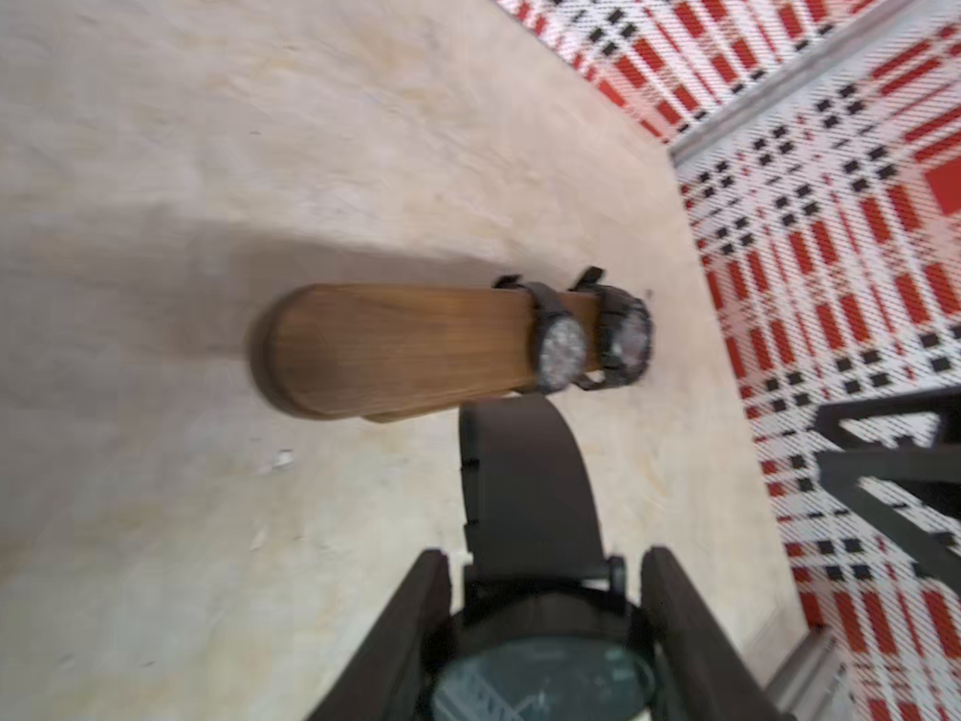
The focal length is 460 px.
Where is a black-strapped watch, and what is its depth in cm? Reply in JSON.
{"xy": [559, 346], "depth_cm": 25.6}
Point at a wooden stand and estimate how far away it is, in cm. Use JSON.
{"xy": [377, 352], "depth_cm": 18.2}
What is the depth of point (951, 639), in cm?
55.8
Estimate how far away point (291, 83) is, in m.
0.294
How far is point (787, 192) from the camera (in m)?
0.750
